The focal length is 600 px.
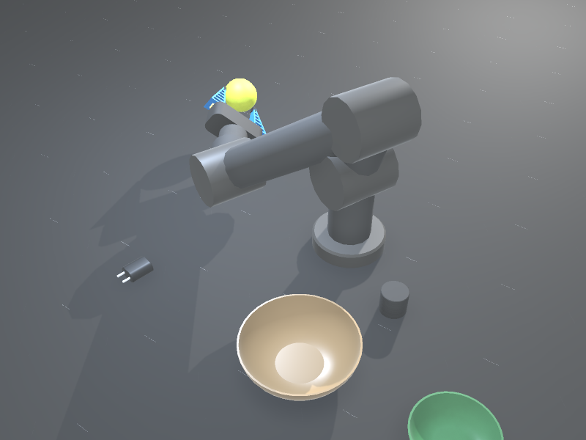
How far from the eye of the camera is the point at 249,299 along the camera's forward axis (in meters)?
1.077

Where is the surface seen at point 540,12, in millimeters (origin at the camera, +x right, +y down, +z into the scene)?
(841, -704, 2037)

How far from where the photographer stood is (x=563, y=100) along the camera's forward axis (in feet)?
5.223

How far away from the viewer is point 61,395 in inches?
36.69

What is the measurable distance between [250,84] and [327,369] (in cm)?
71.5

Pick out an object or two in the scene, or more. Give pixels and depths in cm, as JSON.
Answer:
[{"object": "cylinder", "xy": [393, 299], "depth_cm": 101.3}, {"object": "charger", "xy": [136, 269], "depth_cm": 110.4}, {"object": "bowl", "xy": [299, 346], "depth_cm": 99.3}]

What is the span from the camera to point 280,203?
128.0cm

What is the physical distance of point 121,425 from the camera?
892 mm

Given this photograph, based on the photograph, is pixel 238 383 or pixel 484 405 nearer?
pixel 484 405

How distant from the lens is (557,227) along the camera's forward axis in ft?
3.983

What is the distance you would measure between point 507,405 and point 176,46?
1429 mm

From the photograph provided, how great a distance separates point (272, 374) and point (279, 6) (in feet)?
4.944

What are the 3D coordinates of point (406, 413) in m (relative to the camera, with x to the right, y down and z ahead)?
(0.171, 0.291, 0.903)

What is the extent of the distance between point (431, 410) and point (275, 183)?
622 mm

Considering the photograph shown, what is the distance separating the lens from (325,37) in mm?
1903

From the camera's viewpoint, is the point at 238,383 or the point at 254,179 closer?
the point at 238,383

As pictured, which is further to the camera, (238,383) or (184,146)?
(184,146)

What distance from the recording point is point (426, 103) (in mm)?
1590
